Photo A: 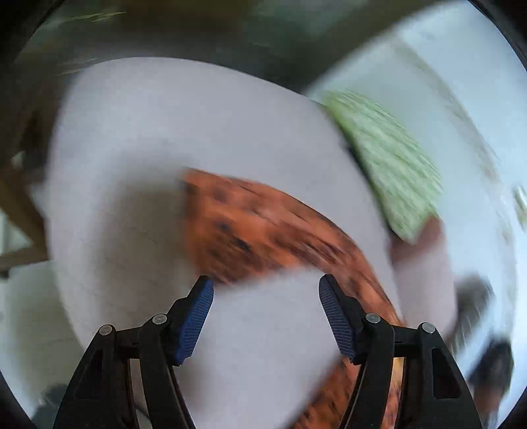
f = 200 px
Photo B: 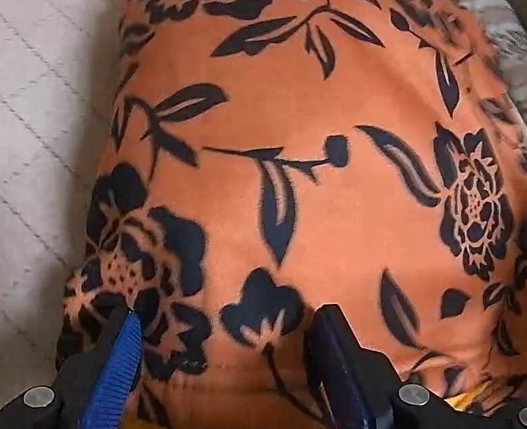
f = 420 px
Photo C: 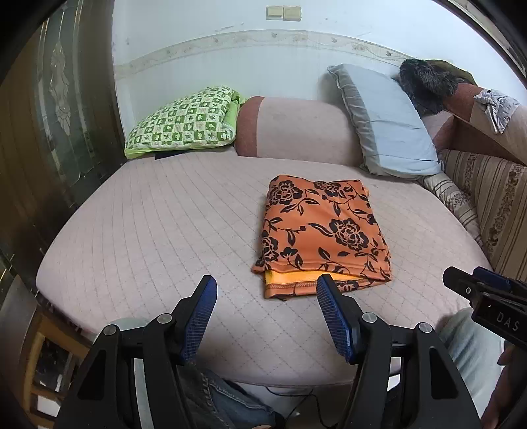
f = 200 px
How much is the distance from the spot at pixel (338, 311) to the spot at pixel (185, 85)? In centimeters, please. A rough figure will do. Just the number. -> 98
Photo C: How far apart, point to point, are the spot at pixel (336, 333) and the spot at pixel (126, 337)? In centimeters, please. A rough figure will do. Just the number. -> 9
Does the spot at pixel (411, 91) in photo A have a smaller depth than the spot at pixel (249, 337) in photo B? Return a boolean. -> False
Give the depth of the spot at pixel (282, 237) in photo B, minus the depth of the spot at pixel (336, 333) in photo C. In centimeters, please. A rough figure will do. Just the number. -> 4
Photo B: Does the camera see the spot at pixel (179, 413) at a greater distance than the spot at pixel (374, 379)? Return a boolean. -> True
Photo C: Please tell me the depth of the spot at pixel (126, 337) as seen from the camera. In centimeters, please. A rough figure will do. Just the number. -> 6
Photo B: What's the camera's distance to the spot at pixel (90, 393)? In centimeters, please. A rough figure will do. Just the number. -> 7
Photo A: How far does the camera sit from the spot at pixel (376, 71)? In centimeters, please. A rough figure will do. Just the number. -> 64
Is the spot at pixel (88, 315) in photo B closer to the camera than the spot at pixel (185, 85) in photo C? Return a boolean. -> True
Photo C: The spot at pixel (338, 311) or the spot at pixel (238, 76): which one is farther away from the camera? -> spot at pixel (238, 76)
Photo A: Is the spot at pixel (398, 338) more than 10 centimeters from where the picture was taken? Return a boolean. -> False
